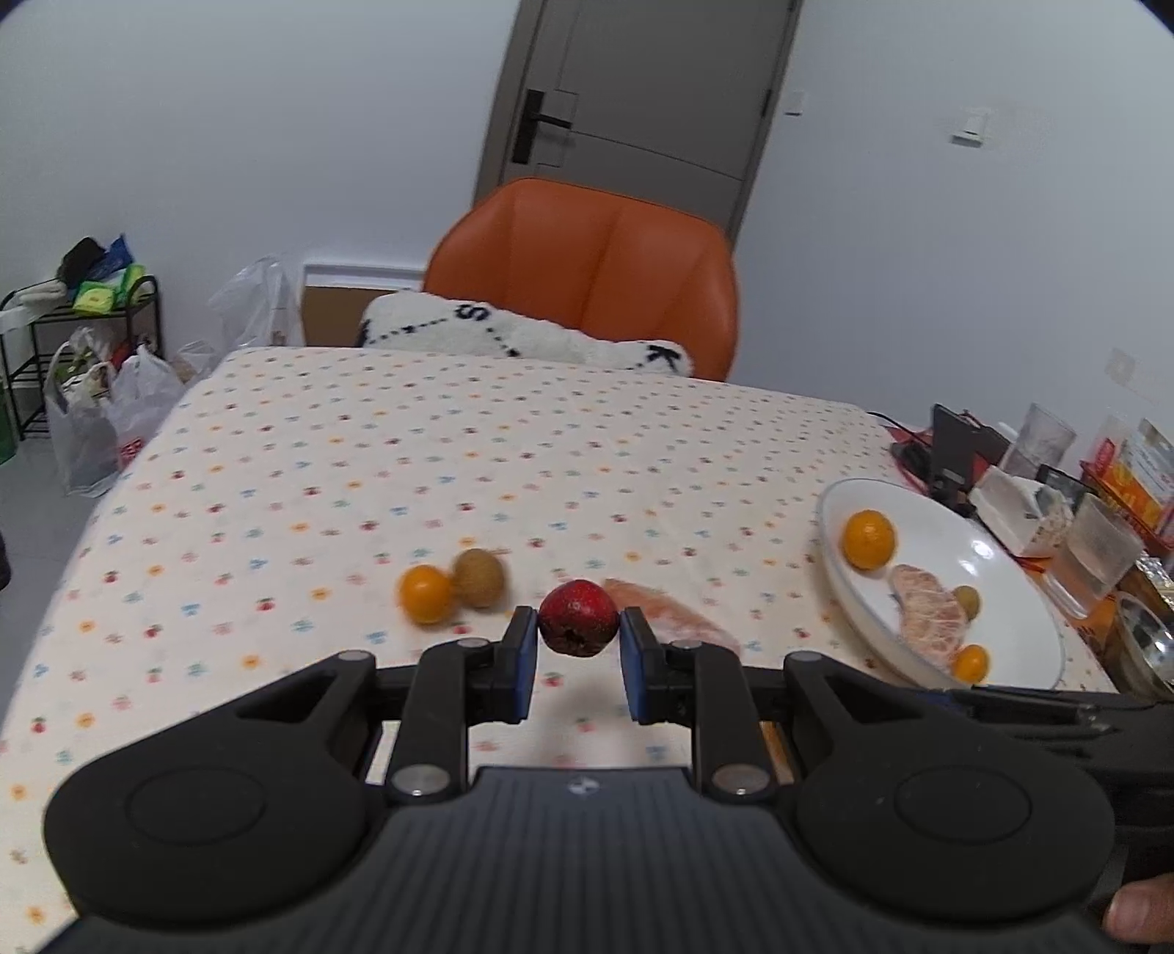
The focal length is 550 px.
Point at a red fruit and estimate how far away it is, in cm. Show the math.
Location: (578, 617)
Edge pixels: (550, 647), (606, 591)
Size in pixels = √((606 - 550)² + (647 - 591)²) = 79 px
Real size ≈ 2.3 cm
Distance = focal length × real size / size in pixels = 550 × 2.3 / 79 = 16.0 cm
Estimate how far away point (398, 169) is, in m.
1.315
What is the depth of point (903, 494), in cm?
36.0
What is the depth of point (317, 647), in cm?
19.9
